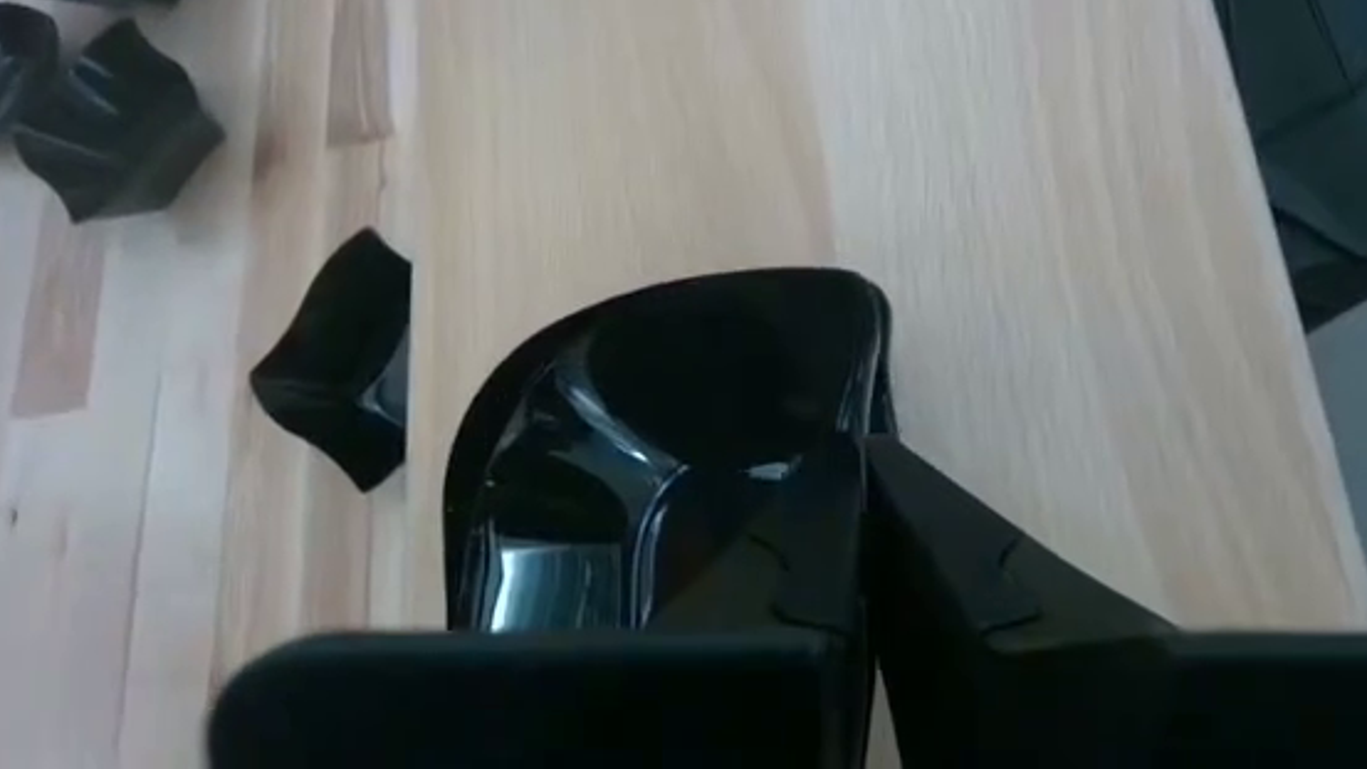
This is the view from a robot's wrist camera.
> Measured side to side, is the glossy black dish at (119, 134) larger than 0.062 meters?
Yes
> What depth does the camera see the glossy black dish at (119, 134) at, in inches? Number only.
16.1
